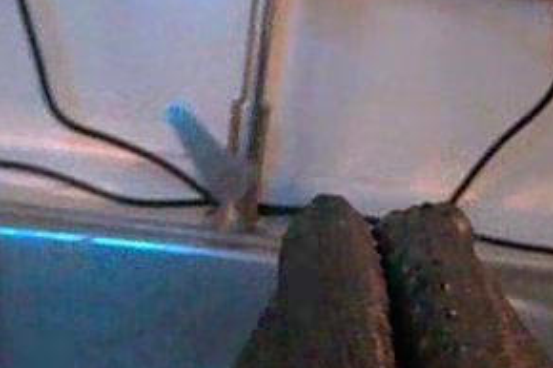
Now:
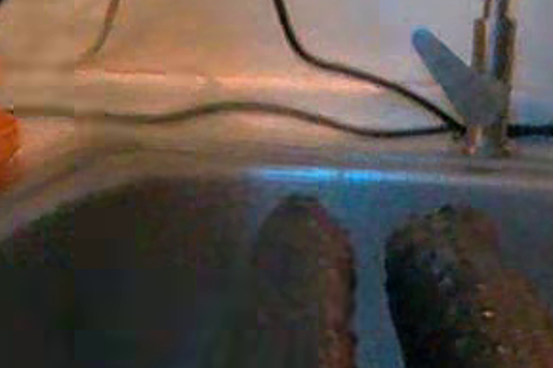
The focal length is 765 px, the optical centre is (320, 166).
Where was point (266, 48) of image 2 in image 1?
[26, 108]
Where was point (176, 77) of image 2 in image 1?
out of view
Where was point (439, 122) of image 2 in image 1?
[194, 196]
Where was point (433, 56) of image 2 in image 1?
[187, 130]
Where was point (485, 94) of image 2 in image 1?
[236, 172]
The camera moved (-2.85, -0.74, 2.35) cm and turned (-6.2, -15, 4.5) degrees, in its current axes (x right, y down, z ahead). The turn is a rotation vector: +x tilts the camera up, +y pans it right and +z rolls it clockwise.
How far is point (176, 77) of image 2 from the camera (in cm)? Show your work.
Same point in image 1: out of view, so can't triangulate
Estimated depth ≈ 56.7 cm
